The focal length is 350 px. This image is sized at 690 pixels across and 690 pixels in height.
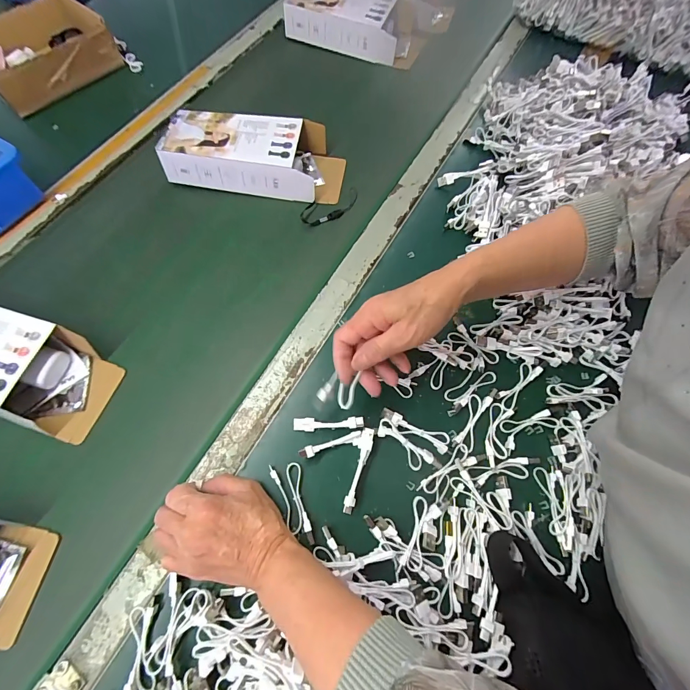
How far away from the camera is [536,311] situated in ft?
1.38

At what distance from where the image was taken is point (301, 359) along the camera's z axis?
1.371 ft

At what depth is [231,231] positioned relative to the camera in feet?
1.65

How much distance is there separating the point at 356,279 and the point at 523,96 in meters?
0.38

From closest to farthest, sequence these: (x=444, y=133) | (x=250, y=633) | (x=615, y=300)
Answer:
(x=250, y=633) < (x=615, y=300) < (x=444, y=133)

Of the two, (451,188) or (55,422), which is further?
(451,188)

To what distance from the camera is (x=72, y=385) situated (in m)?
0.41

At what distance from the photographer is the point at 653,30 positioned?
0.58 meters

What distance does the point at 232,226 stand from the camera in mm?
506

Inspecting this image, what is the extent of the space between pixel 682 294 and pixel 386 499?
293mm

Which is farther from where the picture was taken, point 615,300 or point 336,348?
point 615,300

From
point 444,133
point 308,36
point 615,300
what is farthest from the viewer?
point 308,36

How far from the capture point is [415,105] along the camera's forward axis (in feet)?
2.36

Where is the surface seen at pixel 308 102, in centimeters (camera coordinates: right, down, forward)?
(-7.5, -50.4, 72.5)

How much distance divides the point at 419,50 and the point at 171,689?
3.116ft

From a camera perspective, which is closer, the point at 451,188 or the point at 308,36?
the point at 451,188

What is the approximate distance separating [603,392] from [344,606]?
34.6 cm

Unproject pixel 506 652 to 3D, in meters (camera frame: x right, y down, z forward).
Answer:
(0.127, 0.242, 0.275)

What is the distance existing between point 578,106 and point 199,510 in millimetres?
693

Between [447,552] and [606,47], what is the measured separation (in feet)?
2.86

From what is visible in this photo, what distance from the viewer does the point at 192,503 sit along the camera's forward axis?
30.7 cm

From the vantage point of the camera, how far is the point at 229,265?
489 mm

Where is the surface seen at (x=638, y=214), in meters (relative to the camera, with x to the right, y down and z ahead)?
(0.247, -0.109, 0.293)
